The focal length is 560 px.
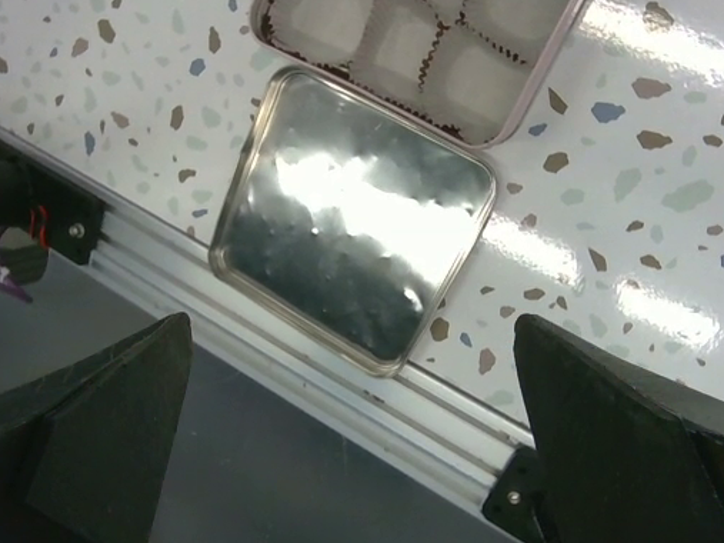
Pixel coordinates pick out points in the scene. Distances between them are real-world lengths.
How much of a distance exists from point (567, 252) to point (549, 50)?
0.13m

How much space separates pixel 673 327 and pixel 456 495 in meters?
0.21

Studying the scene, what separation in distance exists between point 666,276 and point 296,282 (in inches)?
10.38

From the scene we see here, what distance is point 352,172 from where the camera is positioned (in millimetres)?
413

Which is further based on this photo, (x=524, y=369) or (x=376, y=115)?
(x=376, y=115)

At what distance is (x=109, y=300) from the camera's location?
533mm

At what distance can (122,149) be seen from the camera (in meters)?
0.49

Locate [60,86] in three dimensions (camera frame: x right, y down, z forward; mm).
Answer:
(-272, -167, 497)

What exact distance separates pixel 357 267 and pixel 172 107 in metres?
0.20

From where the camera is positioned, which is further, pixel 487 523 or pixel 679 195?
pixel 487 523

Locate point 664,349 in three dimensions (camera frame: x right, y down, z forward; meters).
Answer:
(0.197, 0.051, 0.366)

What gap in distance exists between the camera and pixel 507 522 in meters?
0.43

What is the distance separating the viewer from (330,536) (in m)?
0.50

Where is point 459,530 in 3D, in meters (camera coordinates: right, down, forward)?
(0.078, 0.208, 0.454)

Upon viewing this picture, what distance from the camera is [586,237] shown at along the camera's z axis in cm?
36.7

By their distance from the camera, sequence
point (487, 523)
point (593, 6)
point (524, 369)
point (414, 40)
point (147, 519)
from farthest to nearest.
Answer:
1. point (487, 523)
2. point (414, 40)
3. point (593, 6)
4. point (524, 369)
5. point (147, 519)

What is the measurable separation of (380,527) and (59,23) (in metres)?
0.52

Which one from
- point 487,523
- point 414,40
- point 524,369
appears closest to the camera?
point 524,369

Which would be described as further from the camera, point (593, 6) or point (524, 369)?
point (593, 6)

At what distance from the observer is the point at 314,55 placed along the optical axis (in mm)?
384

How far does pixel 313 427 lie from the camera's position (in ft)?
1.58

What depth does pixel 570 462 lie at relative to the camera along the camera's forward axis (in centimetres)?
11.1

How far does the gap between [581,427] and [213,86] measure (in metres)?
0.41
